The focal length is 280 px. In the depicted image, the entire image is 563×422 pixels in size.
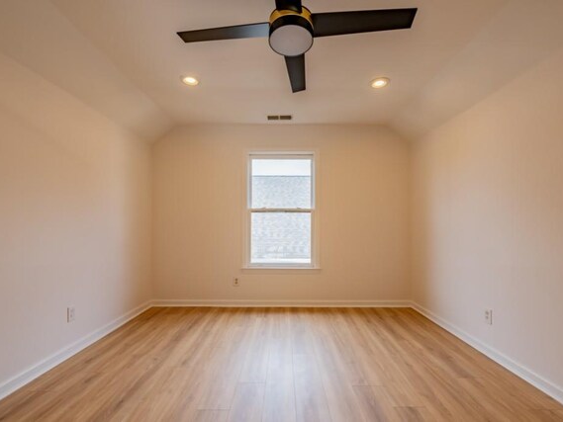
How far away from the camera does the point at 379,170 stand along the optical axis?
384 centimetres

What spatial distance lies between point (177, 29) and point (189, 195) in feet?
7.31

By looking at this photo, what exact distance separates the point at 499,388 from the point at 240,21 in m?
3.08

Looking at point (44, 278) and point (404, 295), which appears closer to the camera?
point (44, 278)

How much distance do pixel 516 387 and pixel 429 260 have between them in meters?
1.56

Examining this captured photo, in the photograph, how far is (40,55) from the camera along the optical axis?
74.9 inches

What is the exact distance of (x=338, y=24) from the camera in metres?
1.53

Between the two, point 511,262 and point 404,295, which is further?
point 404,295

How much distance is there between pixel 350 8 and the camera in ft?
5.69

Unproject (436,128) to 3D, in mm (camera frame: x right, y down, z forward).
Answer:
(1799, -953, 3197)

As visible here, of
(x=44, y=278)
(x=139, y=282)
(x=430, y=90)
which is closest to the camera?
(x=44, y=278)

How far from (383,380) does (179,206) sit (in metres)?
3.10

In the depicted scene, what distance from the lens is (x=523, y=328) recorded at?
2.05 m

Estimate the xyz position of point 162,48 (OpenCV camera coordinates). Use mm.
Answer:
(-925, -1264, 2142)

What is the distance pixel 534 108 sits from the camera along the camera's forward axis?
198 centimetres

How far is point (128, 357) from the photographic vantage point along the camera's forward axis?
2353 mm

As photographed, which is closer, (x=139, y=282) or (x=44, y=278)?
(x=44, y=278)

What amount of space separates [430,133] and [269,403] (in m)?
3.26

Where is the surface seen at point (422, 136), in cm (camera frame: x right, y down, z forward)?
(179, -94, 350)

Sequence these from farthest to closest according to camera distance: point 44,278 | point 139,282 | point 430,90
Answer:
point 139,282
point 430,90
point 44,278

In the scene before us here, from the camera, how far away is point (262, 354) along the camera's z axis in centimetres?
241

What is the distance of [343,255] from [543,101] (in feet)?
8.29

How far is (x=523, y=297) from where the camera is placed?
6.77 ft
